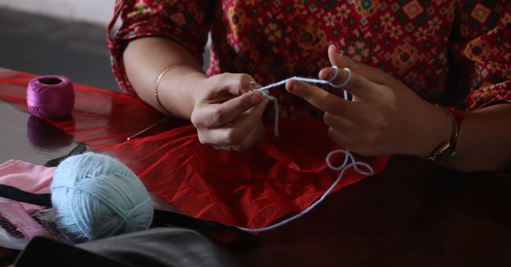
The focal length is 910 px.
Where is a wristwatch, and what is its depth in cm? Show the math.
Pixel: (451, 143)
Edge pixels: (439, 159), (459, 111)
Size in the image = √((459 - 439)² + (159 - 111)²) = 52 px
Physical size ≈ 5.4 cm
Distance = focal length · physical size / size in the image = 910 · 5.4 / 52 = 94.5 cm
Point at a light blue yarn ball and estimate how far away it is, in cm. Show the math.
Pixel: (99, 199)
Edge pixels: (51, 186), (152, 213)
Size in the image = √((152 - 51)² + (213 - 186)²) = 105 px
Physical size ≈ 9.1 cm
Distance = focal length · physical size / size in the image = 910 · 9.1 / 105 = 78.9 cm
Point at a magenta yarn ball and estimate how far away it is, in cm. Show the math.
Pixel: (50, 96)
Edge pixels: (26, 97), (74, 96)
Size in the image = √((74 - 26)² + (97 - 96)²) = 48 px
Physical size ≈ 5.4 cm
Distance = focal length · physical size / size in the image = 910 · 5.4 / 48 = 102.4 cm
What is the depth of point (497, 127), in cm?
96.6
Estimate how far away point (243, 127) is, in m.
0.895
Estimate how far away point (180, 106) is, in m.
1.001
